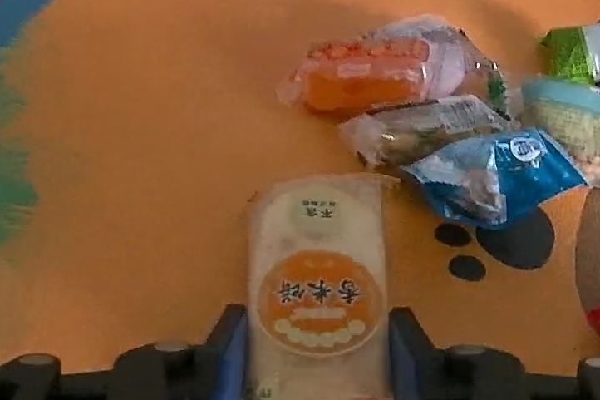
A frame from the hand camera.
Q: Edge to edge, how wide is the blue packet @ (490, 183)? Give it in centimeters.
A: Best guess: 3.2 cm.
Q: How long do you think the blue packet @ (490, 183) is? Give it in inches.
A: Looks like 1.9 in.
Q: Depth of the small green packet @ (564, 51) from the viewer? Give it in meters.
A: Somewhere near 0.294 m.
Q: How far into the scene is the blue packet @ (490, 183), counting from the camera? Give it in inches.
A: It's roughly 7.9 in from the lens.
